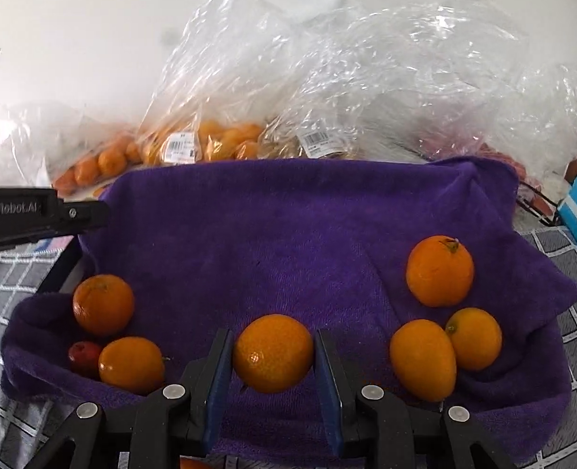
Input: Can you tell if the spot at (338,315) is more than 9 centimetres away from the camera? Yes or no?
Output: yes
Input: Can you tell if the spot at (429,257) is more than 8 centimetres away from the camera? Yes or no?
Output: yes
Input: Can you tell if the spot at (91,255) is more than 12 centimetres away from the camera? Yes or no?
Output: yes
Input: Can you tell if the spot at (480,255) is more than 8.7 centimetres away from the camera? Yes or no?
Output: yes
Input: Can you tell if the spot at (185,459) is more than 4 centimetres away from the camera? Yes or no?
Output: yes
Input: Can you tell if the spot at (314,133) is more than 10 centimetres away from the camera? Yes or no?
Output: yes
